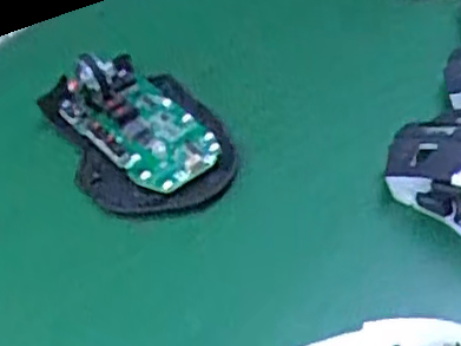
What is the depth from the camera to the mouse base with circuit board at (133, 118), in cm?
37.9
